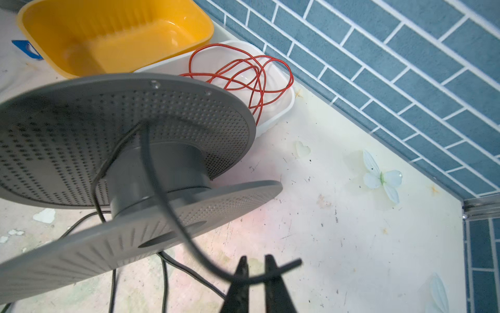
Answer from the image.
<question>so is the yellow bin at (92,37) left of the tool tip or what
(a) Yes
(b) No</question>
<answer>(a) Yes</answer>
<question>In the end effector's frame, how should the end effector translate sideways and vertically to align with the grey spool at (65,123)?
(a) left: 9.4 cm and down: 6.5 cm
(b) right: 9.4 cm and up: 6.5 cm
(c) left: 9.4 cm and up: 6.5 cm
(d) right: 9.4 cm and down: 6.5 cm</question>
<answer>(c) left: 9.4 cm and up: 6.5 cm</answer>
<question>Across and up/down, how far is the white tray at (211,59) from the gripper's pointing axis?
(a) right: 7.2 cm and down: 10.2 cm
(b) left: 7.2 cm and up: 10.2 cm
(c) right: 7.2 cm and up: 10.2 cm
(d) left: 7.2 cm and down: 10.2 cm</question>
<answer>(b) left: 7.2 cm and up: 10.2 cm</answer>
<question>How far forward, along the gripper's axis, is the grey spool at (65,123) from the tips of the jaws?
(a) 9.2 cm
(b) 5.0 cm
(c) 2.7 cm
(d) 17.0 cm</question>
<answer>(c) 2.7 cm</answer>
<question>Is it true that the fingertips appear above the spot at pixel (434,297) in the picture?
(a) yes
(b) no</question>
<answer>(a) yes</answer>
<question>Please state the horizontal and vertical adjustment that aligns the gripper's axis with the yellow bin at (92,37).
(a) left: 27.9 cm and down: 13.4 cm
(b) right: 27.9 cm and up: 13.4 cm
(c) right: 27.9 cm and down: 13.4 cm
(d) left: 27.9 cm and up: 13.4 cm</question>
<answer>(d) left: 27.9 cm and up: 13.4 cm</answer>
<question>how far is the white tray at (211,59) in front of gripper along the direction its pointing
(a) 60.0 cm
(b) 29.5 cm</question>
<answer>(b) 29.5 cm</answer>
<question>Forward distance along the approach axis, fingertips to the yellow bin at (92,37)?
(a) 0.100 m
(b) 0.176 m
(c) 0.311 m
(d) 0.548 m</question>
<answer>(c) 0.311 m</answer>
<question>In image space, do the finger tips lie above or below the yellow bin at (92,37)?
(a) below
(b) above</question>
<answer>(a) below</answer>
